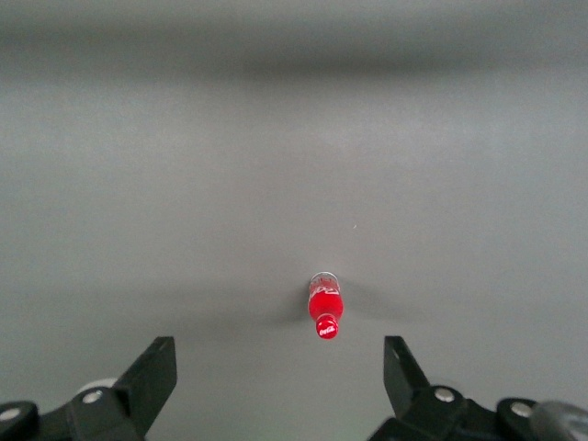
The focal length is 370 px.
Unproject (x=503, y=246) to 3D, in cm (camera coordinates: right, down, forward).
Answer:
(34.4, 4.9, 62.0)

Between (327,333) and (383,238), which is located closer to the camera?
(327,333)

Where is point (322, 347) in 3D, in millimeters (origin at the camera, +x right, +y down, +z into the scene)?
(40, 234, 657)

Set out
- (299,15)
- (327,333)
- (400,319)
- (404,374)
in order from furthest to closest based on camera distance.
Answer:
(400,319), (299,15), (327,333), (404,374)

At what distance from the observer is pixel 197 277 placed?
64.0cm

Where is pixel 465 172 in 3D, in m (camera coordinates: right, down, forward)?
(0.272, -0.075, 0.602)

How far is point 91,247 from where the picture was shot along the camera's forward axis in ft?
2.091

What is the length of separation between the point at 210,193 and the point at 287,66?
0.793 feet

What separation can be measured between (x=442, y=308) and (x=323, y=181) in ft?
0.998

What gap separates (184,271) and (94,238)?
0.164m

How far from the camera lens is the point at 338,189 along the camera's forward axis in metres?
0.614

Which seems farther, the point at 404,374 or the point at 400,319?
the point at 400,319

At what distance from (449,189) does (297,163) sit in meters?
0.257

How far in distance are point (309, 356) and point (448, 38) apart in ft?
1.906

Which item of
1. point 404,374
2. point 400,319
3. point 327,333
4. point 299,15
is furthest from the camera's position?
point 400,319

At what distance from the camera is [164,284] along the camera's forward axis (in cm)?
64.3

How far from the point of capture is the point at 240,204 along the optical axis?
0.620 meters

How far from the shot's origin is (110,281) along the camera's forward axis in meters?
0.647

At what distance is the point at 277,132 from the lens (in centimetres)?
60.2

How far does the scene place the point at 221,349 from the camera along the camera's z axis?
659 millimetres

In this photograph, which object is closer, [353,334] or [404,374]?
[404,374]

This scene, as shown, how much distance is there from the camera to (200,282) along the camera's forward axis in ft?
2.100

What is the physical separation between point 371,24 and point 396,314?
1.585 ft
